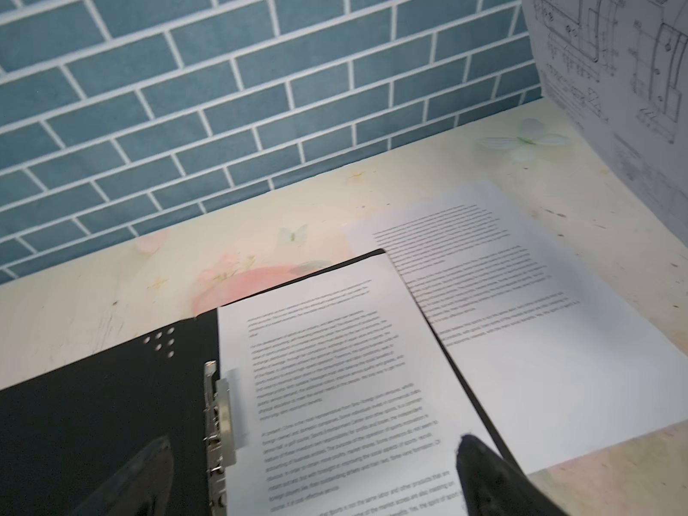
[request] Work out how far the spot at (450, 65) is from the camera's viewpoint. No need to be exact.
[reply] About 492 millimetres
[request] What's the spatial distance between the spot at (90, 430) and the spot at (414, 283)? No need to be exact.
[reply] About 358 millimetres
[request] Please tell me the depth of the spot at (463, 210) as seen from the camera. No need to be exact.
[reply] About 394 millimetres
[request] Which is farther from the spot the photo was taken from, the spot at (161, 20) or the spot at (241, 84)?
[reply] The spot at (241, 84)
[request] Which of the spot at (414, 283) and the spot at (556, 370) is at the front, depth-wise?
[reply] The spot at (556, 370)
[request] Straight-line distance, the spot at (463, 210) to the spot at (450, 65)? No need to be exact.
[reply] About 243 millimetres
